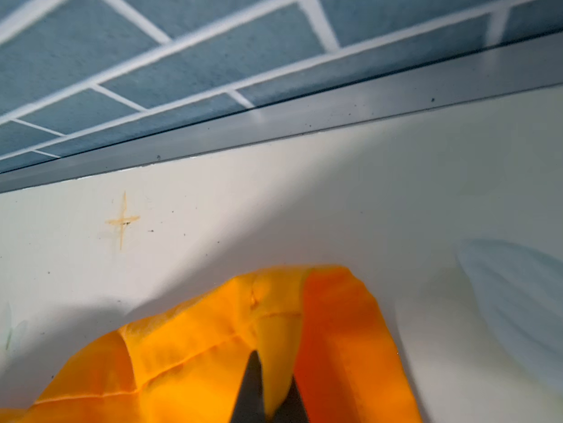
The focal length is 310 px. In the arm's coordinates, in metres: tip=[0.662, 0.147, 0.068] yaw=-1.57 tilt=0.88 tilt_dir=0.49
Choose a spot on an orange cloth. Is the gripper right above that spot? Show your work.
Orange cloth: at (146, 390)
Going straight down, the gripper lands at: (292, 346)
Gap right in the picture: about -0.083 m
Gap up in the picture: about -0.026 m
Picture right, in the arm's axes = (cos(yaw), sin(yaw)) = (cos(-1.57), sin(-1.57)) = (0.001, -1.000)
Picture up, in the arm's axes = (-sin(yaw), cos(yaw)) = (1.000, 0.001)
Move = gap right * picture right + gap up * picture up = -0.083 * (0.001, -1.000) + (-0.026) * (1.000, 0.001) = (-0.026, 0.083) m
New position = tip + move = (0.662, 0.147) + (-0.026, 0.083) = (0.636, 0.230) m
Length of the move = sqrt((-0.026)^2 + 0.083^2) = 0.087 m
Lined up (within 0.02 m)? 0.087 >= 0.02, so no
